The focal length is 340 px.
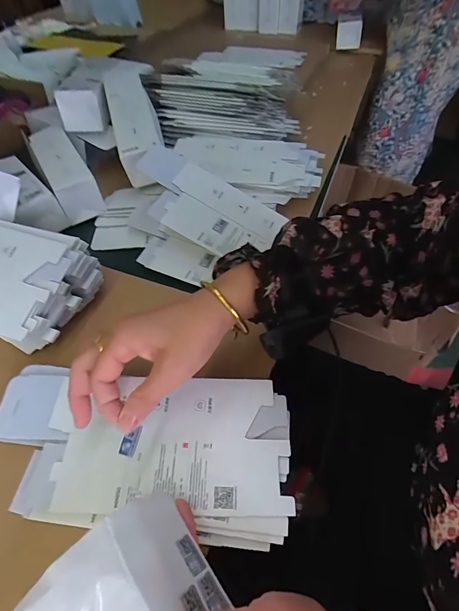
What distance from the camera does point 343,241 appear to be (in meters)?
0.312

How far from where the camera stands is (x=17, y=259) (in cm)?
39.0

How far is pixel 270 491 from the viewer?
0.288 meters

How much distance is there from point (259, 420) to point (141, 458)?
113 mm

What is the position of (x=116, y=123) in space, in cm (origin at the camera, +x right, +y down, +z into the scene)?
(-18.0, -28.9, 53.3)

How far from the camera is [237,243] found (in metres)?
0.462

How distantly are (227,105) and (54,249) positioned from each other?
1.340ft

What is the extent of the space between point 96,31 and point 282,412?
4.643ft

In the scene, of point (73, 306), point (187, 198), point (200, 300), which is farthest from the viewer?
point (187, 198)

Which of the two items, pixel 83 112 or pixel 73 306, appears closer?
pixel 73 306

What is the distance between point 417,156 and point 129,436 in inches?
49.91

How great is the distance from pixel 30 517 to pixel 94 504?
0.058 metres

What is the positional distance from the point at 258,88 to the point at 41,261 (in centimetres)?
51.7

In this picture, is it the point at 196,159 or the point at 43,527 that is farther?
the point at 196,159

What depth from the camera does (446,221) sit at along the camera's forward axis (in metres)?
0.277

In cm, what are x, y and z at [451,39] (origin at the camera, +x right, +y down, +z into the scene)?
(54.1, -65.0, 82.2)

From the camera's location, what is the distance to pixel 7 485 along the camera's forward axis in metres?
0.310

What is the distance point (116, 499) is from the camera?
0.939ft

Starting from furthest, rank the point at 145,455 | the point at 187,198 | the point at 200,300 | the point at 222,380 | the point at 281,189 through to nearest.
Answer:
the point at 281,189 > the point at 187,198 > the point at 222,380 > the point at 145,455 > the point at 200,300

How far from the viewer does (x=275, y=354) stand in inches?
12.41

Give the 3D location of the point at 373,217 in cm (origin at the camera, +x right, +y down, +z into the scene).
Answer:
(13.8, -8.4, 32.2)

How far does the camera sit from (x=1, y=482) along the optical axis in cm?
31.1

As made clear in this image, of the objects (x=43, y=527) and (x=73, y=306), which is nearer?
(x=43, y=527)
